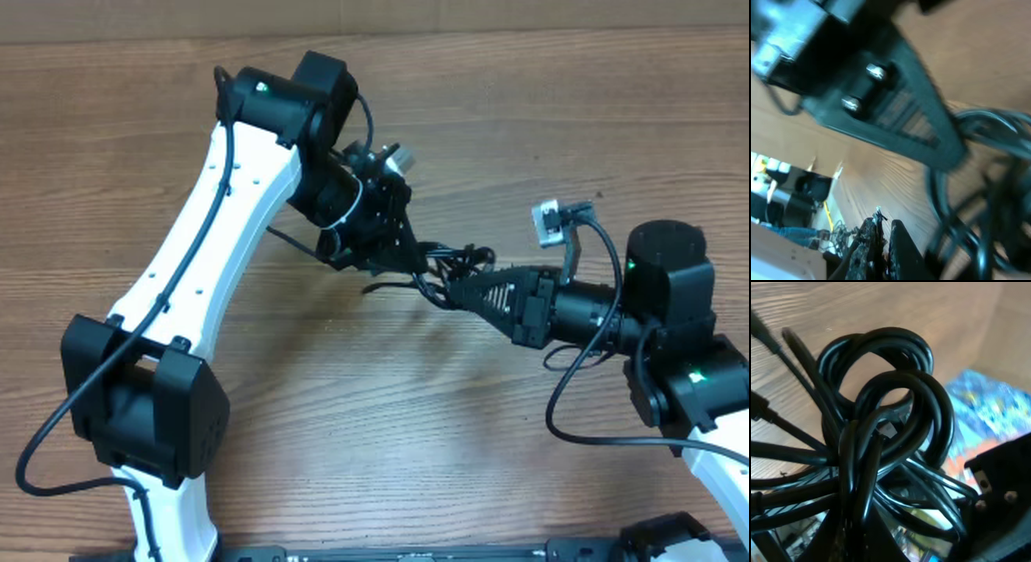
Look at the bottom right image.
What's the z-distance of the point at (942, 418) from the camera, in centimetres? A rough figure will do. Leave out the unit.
11
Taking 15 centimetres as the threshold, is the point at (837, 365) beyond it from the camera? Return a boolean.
false
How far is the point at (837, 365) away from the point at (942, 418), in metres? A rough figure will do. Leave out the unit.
0.05
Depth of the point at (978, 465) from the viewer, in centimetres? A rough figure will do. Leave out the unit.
20
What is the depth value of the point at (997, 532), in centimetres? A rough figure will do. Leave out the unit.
13
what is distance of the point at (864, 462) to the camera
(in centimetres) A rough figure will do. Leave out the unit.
9
